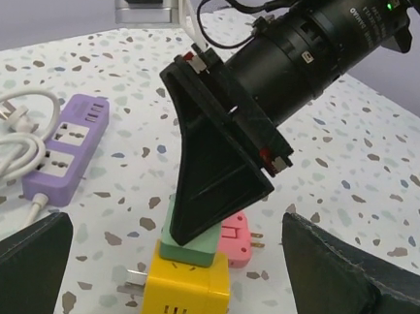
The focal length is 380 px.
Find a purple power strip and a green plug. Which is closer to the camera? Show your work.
Purple power strip: pixel (66, 144), depth ≈ 41.4 cm
Green plug: pixel (194, 243), depth ≈ 27.0 cm
Compare the depths: 27.0 < 41.4
Closer to the camera: green plug
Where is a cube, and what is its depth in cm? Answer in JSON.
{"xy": [182, 303], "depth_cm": 25.6}
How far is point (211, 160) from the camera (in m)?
0.242
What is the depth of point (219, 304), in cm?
25.5
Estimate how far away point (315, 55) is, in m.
0.223
